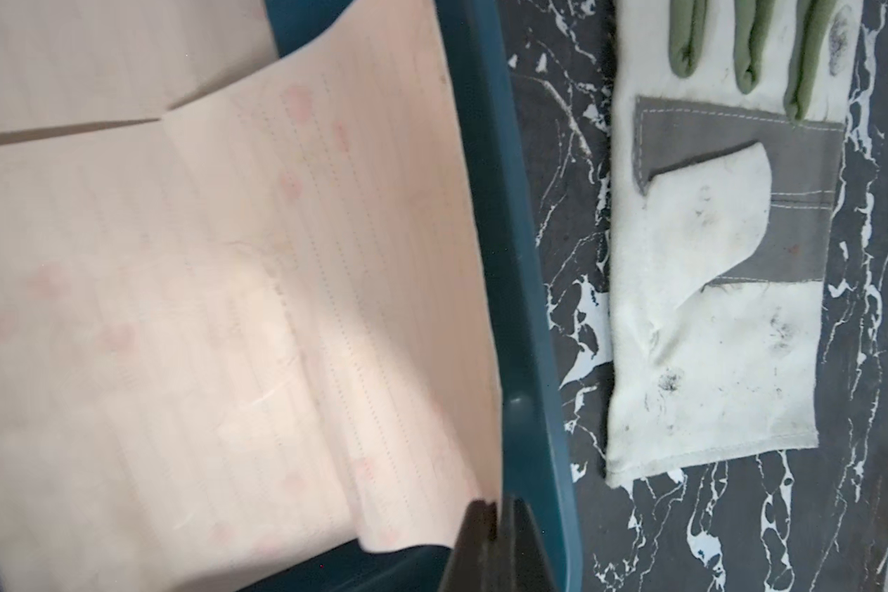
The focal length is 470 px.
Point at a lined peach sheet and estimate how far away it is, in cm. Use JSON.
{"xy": [172, 317], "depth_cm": 13.3}
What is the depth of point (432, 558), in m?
0.172
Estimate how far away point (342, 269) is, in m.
0.129
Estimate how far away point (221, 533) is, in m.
0.146
